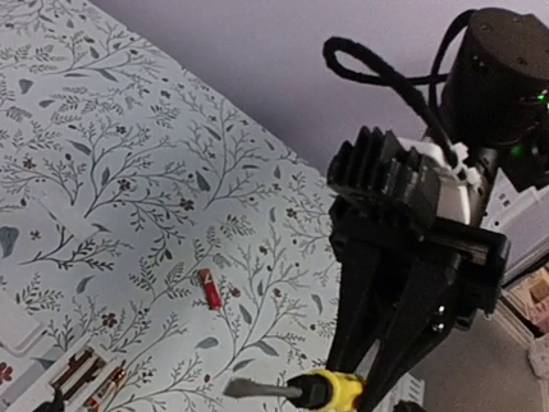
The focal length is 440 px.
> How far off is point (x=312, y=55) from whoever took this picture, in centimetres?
approx. 67.3 centimetres
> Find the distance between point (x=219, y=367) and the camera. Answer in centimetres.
approx. 37.6 centimetres
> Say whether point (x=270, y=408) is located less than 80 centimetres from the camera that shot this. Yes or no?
yes
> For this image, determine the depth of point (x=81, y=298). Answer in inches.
approx. 13.3 inches
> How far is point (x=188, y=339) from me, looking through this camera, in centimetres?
approx. 37.7 centimetres
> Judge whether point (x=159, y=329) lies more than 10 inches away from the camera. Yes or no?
yes
